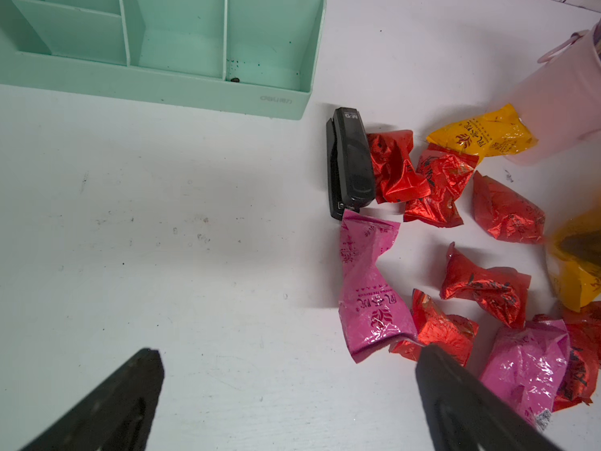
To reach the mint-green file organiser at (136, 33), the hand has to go left.
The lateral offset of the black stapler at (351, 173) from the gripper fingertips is 0.053 m right.
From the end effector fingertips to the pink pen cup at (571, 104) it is 0.357 m.
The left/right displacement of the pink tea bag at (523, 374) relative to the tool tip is 0.184 m right.
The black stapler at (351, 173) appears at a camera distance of 0.245 m.
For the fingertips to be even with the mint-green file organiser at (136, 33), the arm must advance 0.215 m.
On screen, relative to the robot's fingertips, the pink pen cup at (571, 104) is higher.
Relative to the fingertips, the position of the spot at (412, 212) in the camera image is higher.
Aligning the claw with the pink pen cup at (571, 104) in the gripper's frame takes 0.277 m right and 0.051 m up.
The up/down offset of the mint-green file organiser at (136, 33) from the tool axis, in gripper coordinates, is 0.107 m up.
